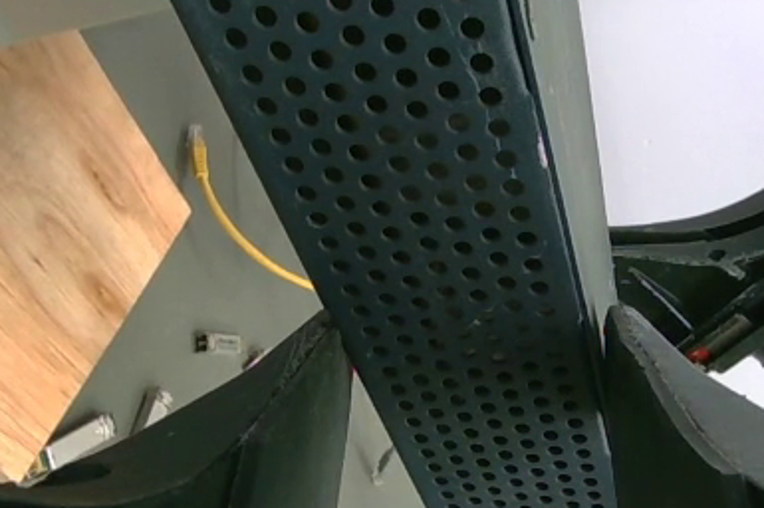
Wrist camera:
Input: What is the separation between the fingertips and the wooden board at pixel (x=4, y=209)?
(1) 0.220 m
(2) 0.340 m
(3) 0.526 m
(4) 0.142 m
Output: (2)
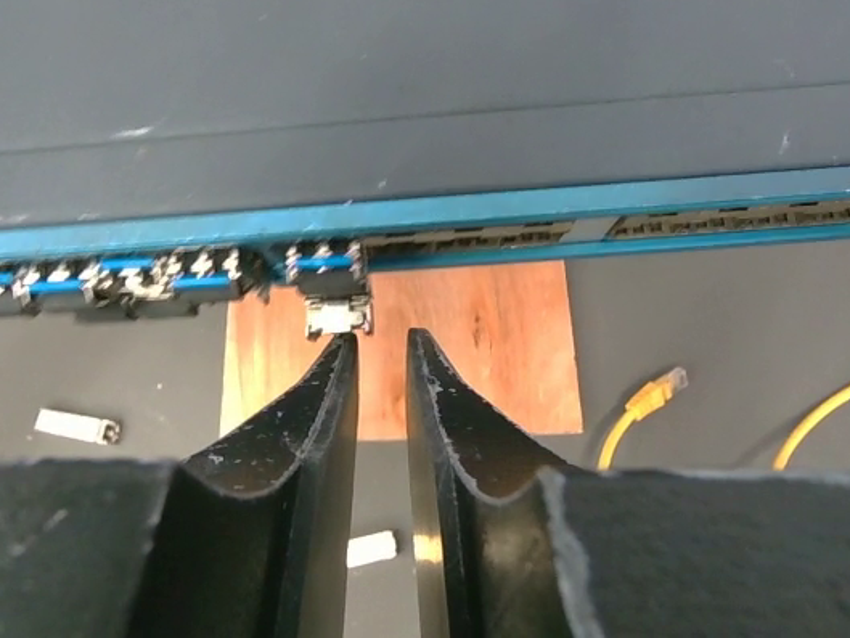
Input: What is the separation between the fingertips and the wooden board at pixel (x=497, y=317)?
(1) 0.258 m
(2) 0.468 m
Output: (1)
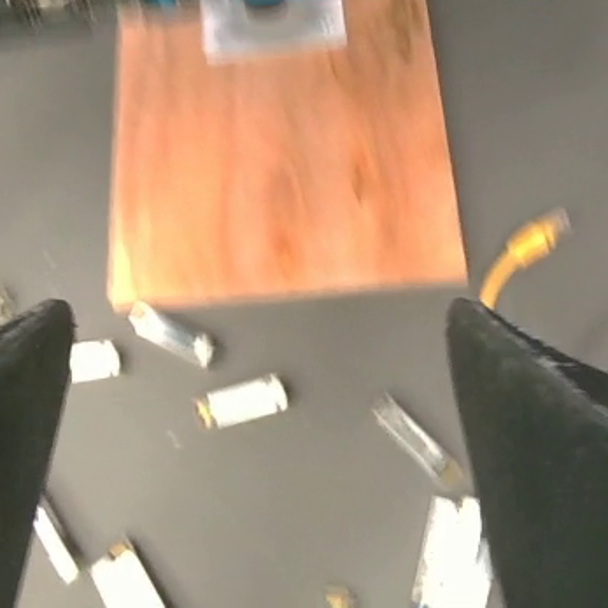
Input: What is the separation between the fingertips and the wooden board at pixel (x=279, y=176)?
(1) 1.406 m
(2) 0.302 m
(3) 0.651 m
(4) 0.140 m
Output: (2)
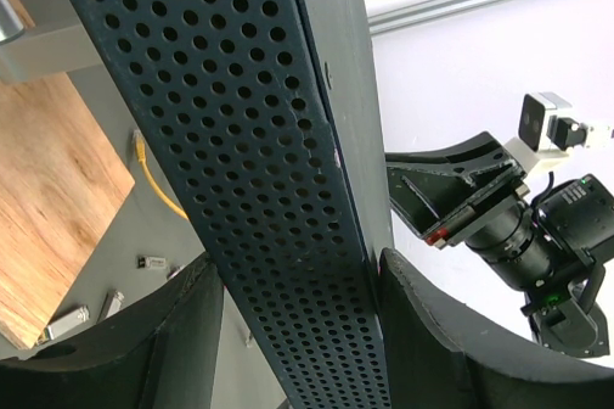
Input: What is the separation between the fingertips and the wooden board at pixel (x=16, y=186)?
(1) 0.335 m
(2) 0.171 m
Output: (1)
